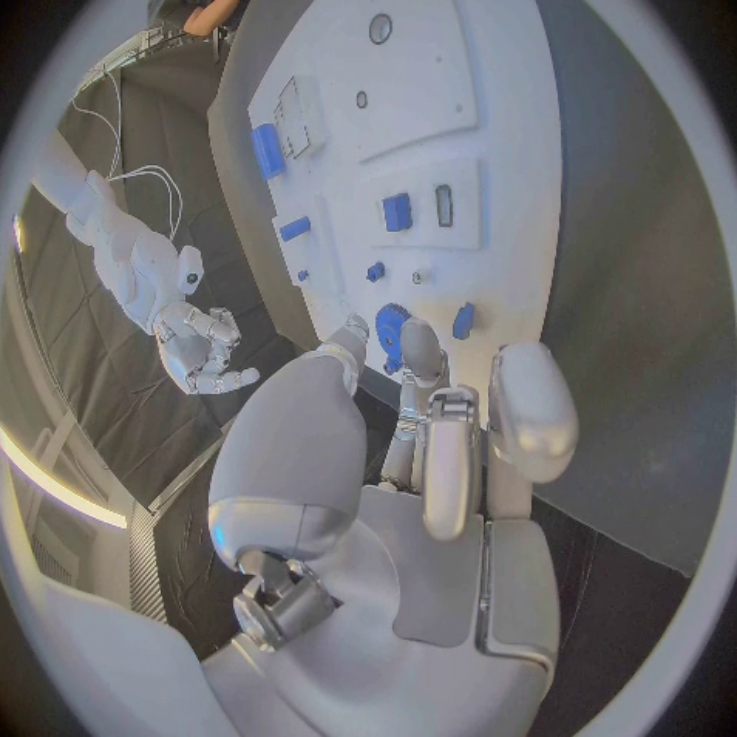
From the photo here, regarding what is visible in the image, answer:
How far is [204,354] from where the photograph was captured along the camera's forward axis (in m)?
0.243

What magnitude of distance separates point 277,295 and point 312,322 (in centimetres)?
17.6

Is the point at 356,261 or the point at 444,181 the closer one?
the point at 444,181

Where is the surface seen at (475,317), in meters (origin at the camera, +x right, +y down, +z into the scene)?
(0.092, -0.036, 0.165)

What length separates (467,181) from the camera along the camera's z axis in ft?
0.353

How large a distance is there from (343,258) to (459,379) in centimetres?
17.7

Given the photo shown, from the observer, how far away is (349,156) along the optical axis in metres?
0.162

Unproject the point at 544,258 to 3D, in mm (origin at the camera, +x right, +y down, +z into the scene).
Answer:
(117, -59, 103)

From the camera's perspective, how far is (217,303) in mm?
928

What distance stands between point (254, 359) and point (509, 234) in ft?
4.546

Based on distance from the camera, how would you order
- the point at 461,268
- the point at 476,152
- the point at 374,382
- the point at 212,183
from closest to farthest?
the point at 476,152, the point at 461,268, the point at 374,382, the point at 212,183

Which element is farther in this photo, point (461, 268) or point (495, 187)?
point (461, 268)

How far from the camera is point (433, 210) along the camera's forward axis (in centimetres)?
13.5

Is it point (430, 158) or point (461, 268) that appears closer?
point (430, 158)

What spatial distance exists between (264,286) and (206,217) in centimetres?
68.9

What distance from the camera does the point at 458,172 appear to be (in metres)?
0.108

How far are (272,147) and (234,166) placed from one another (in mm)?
280

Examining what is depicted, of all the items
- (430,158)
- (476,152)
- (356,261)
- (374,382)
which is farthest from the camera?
(374,382)

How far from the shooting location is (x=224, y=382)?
9.54 inches

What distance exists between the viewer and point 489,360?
175 millimetres

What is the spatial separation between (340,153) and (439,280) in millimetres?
142

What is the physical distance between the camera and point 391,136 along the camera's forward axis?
0.122 m

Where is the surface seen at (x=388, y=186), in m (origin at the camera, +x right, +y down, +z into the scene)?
(0.016, -0.122, 0.150)
